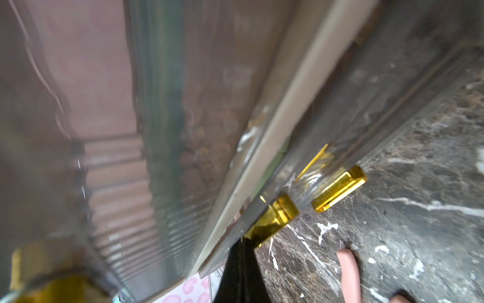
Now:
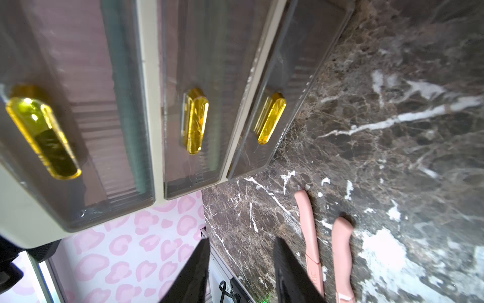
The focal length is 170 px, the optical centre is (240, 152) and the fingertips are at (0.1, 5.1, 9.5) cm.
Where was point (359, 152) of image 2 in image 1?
[441, 233]
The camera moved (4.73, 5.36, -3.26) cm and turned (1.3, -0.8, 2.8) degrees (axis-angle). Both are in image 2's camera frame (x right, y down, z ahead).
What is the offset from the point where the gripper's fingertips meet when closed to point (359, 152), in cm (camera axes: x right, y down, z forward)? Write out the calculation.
Match in image 1: (441, 233)
Lens distortion: small
Without the rotation = (441, 233) rotated by (-1.3, 0.8, -2.8) degrees = (453, 229)
Parallax in x = 453 - 359 = 94 px
Pixels from centre = 453 - 240 = 213 px
Depth = (focal length * move right - pixels from centre * move ahead) / parallax = (170 * 4.73 - 213 * (-3.26)) / 94 = (804.1 - (-694.38)) / 94 = 1498.48 / 94 = 15.9 cm
Right of the camera = (x - centre x) * depth / focal length = (359 - 240) * 15.9 / 170 = 11.1 cm
Down from the camera = (y - centre y) * depth / focal length = (152 - 152) * 15.9 / 170 = 0.0 cm
Offset = (right, down, depth) - fingertips = (11.1, 0.0, 15.9) - (0.1, 5.1, 9.5) = (11.0, -5.1, 6.4) cm
Between the fingers? no
